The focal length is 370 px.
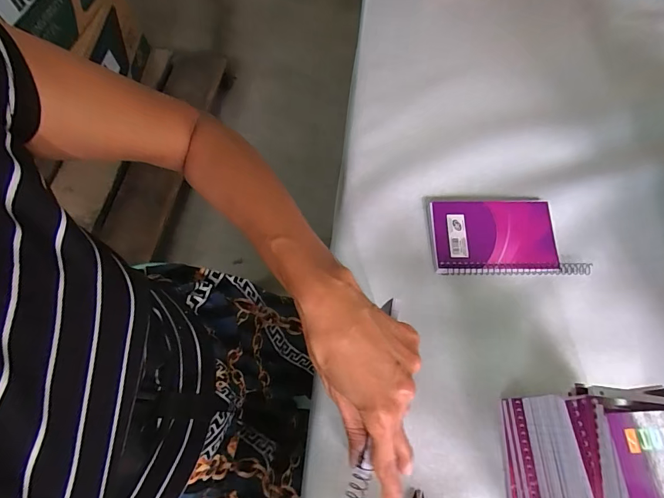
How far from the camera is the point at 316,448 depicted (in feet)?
1.116

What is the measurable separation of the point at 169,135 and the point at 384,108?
293mm

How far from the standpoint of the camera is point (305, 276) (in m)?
0.261

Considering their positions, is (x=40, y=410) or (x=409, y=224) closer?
(x=40, y=410)

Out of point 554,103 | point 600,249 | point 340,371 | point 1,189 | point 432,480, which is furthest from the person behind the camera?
point 554,103

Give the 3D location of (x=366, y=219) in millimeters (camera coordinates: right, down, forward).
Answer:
(39, -34, 426)

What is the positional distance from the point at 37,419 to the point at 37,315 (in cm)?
5.3

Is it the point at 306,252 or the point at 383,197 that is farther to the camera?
the point at 383,197

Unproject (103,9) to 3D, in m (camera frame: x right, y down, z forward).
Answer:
(-0.722, -0.756, 1.180)

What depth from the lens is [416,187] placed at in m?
0.440

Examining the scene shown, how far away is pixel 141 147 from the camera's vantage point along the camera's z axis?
29.8cm

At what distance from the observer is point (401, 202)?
0.433 metres

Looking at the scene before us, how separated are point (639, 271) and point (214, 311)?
492 millimetres

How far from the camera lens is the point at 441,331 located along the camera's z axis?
381 millimetres

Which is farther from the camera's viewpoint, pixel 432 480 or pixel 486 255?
pixel 486 255

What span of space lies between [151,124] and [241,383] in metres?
0.323

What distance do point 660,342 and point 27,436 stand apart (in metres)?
0.519

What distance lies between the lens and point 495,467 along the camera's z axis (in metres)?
0.332

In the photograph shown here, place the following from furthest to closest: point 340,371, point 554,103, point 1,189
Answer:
point 554,103 → point 340,371 → point 1,189

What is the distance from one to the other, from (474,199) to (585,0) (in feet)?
1.368

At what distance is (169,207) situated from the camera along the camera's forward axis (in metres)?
1.360

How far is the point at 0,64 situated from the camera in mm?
199

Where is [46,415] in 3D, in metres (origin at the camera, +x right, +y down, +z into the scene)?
(-0.152, 0.088, 0.199)
